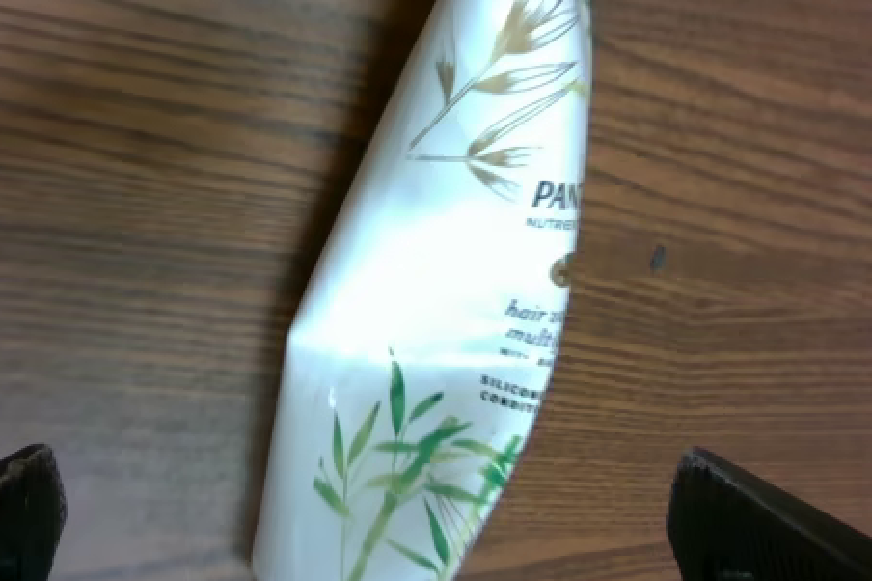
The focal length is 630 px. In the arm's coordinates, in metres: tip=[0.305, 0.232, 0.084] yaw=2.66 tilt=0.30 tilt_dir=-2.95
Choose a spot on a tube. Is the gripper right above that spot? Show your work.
Tube: at (427, 329)
Going straight down, the gripper lands at: (310, 349)
Error right in the picture ≈ 0.024 m
Error up in the picture ≈ 0.008 m
Picture right, in the arm's axes = (cos(yaw), sin(yaw)) = (cos(2.66), sin(2.66)) = (-0.886, 0.463)
Picture up, in the arm's axes = (-sin(yaw), cos(yaw)) = (-0.463, -0.886)
Move = error right × picture right + error up × picture up = 0.024 × (-0.886, 0.463) + 0.008 × (-0.463, -0.886) = (-0.025, 0.004) m
New position = tip + move = (0.305, 0.232) + (-0.025, 0.004) = (0.280, 0.236) m
Distance to move = √((-0.025)² + 0.004²) = 0.025 m
Lined up (within 0.02 m)? 0.025 ≥ 0.02, so no
